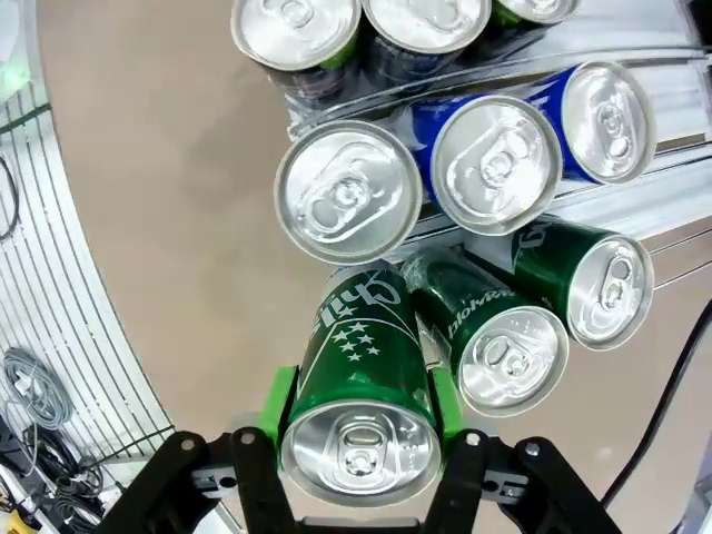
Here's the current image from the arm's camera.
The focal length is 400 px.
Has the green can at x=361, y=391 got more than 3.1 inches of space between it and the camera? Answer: yes
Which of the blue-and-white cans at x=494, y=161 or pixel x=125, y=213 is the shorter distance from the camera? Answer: blue-and-white cans at x=494, y=161
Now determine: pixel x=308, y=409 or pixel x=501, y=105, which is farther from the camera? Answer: pixel x=501, y=105
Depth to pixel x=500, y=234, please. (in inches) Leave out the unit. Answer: 5.6
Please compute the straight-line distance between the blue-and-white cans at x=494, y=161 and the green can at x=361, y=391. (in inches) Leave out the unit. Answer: 3.6
